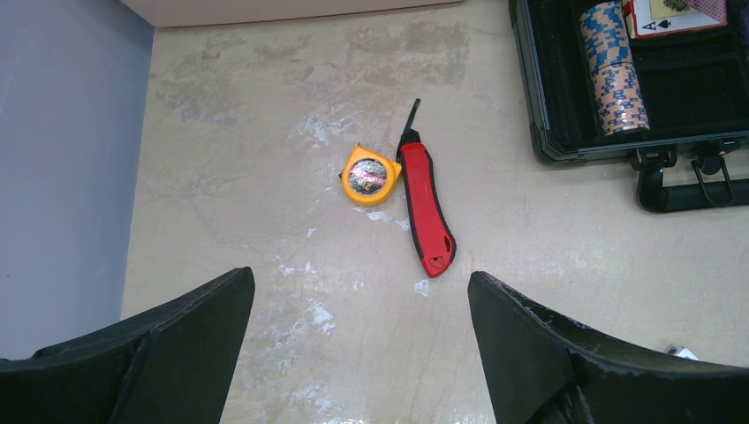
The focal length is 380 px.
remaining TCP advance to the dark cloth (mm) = No dark cloth in this image.
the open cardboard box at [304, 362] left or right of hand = Open cardboard box not found.
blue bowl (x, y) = Not in view.
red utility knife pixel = [427, 213]
